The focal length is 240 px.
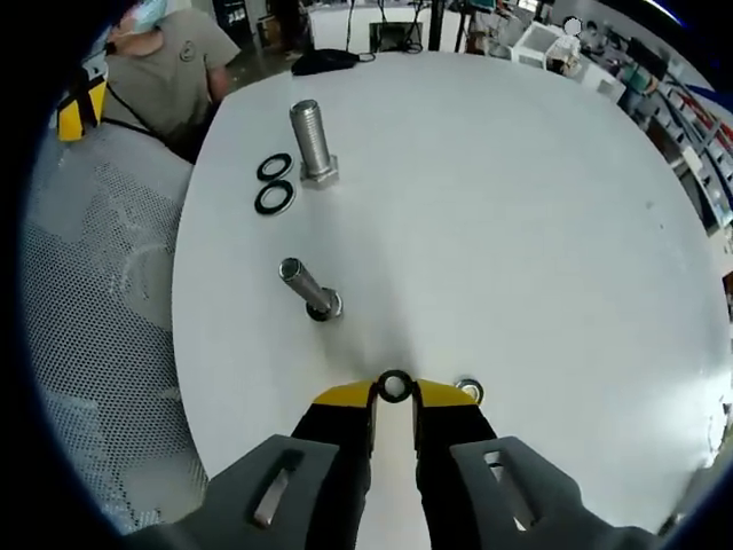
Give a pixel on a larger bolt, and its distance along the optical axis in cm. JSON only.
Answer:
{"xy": [310, 142], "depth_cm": 13.9}

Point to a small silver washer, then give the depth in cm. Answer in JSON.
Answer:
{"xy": [395, 385], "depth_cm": 12.2}

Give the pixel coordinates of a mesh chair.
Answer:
[104,287]

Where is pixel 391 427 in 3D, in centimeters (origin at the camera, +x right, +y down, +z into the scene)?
(0.5, 8.5, 11.5)

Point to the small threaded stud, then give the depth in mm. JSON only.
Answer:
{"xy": [310, 289], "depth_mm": 93}

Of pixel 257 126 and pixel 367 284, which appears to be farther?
pixel 257 126

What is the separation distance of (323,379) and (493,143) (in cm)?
25.0

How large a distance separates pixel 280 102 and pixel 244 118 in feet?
0.173

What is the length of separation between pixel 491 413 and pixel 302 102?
22.2 cm

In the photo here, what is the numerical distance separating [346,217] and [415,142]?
0.102m

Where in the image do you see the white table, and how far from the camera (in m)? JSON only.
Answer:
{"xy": [514, 228], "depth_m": 0.160}

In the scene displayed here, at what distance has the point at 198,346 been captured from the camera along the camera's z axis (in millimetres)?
130

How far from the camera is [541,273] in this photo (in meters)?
0.147

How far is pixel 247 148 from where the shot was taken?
205 millimetres

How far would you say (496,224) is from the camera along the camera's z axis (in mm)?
162

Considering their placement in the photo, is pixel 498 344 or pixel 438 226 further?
pixel 438 226

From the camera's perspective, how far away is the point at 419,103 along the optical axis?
22.6cm

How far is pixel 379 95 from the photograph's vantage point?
234mm

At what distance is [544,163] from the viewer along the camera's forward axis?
19.2cm

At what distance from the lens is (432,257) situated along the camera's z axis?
15.2 cm

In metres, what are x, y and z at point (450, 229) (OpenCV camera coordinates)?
(0.047, -0.031, 0.160)

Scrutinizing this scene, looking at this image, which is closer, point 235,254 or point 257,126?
point 235,254
